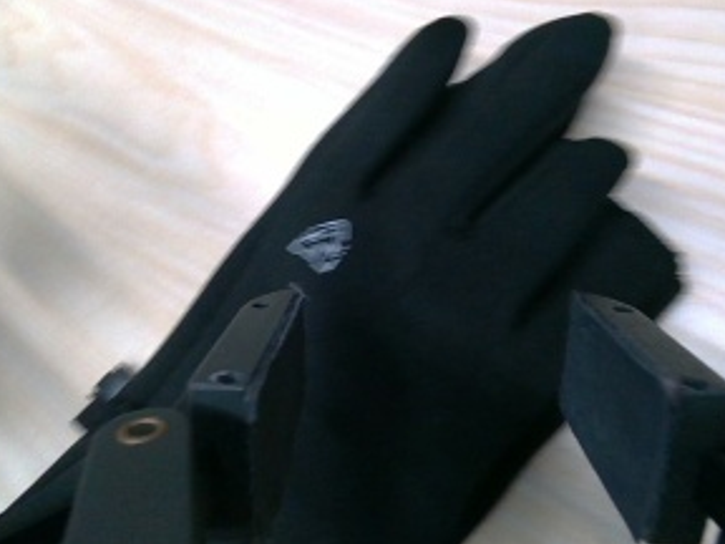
is the white printed logo thinner than 0.03 m across
a) Yes
b) No
a
